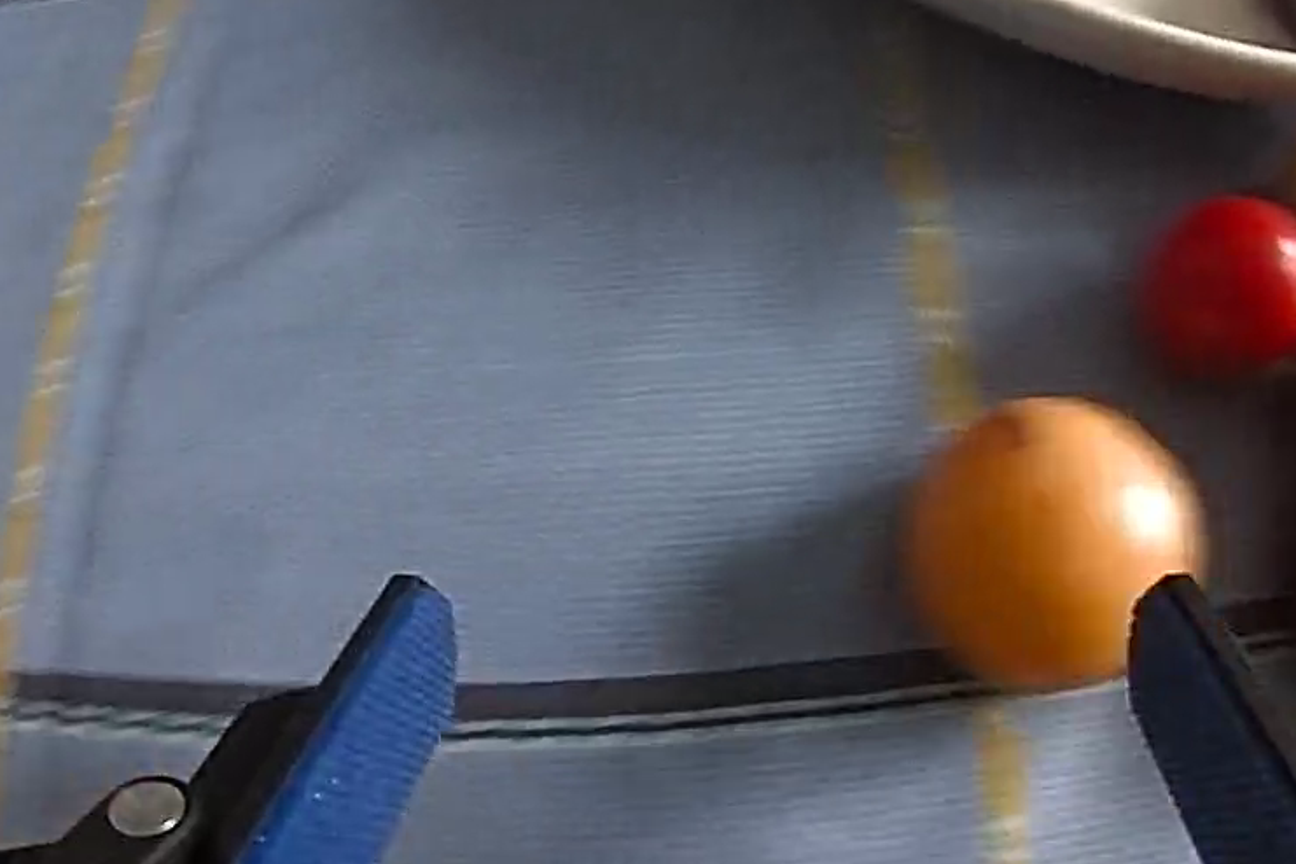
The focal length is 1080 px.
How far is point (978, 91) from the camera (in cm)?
20.3
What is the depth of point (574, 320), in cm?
17.2
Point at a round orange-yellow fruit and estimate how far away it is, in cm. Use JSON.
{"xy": [1055, 539], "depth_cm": 13.1}
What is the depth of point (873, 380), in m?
0.170
